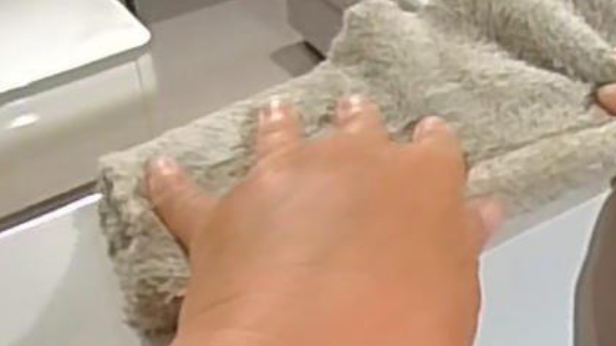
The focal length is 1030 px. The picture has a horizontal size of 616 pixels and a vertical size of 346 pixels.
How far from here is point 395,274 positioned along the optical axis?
24.4 centimetres

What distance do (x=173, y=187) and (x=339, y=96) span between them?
0.263ft

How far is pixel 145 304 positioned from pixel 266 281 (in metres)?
0.07

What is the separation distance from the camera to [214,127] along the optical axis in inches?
14.64

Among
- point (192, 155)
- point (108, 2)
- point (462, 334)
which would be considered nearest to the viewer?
point (462, 334)

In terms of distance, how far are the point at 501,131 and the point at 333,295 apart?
0.14 m

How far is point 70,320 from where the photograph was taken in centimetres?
32.0

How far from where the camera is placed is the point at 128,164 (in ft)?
1.16

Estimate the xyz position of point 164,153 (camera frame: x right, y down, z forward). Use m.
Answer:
(-0.050, -0.007, 0.359)

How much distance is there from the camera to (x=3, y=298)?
0.32 m

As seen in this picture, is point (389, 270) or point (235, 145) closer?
point (389, 270)

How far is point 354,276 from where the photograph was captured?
24.2cm

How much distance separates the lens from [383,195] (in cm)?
26.4

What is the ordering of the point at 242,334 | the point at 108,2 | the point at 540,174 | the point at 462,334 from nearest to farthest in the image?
1. the point at 242,334
2. the point at 462,334
3. the point at 540,174
4. the point at 108,2

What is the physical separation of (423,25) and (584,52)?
0.07 meters

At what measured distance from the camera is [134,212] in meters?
0.32

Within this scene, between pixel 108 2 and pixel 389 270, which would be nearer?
pixel 389 270

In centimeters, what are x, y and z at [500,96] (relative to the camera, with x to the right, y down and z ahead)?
(6.9, -2.8, 36.7)

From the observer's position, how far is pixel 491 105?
36.6 cm

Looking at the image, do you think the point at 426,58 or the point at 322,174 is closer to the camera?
the point at 322,174

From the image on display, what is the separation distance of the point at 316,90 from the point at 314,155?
0.11 metres

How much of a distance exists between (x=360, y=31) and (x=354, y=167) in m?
0.14

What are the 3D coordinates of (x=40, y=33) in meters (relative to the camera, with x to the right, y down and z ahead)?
(-0.541, -0.284, 2.100)
